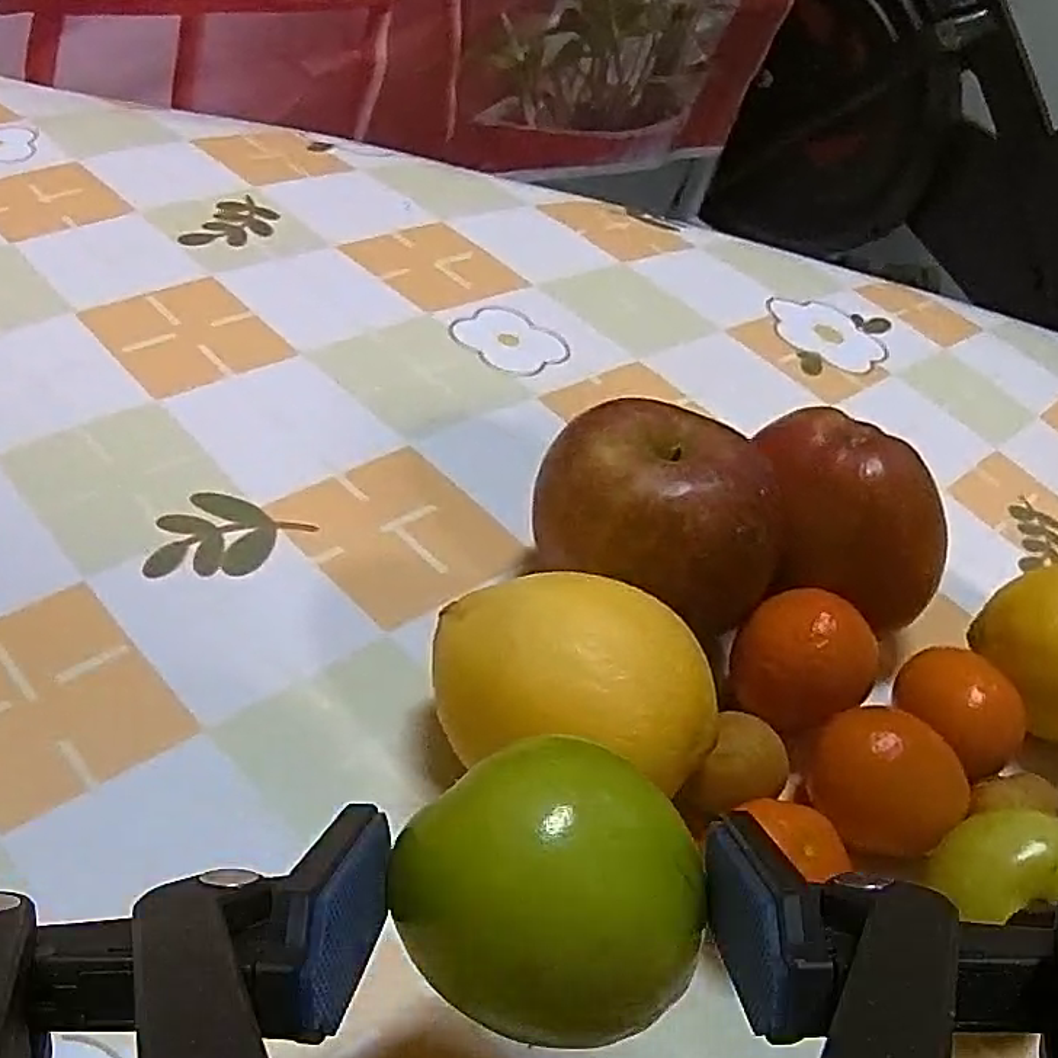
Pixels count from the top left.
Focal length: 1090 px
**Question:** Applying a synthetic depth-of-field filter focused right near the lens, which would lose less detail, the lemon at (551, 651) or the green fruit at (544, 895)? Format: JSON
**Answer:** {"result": "the green fruit"}

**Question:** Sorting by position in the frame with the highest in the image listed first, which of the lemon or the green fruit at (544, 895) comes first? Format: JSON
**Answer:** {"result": "the lemon"}

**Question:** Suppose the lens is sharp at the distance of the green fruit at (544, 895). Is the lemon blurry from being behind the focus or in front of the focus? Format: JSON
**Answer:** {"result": "behind the focus"}

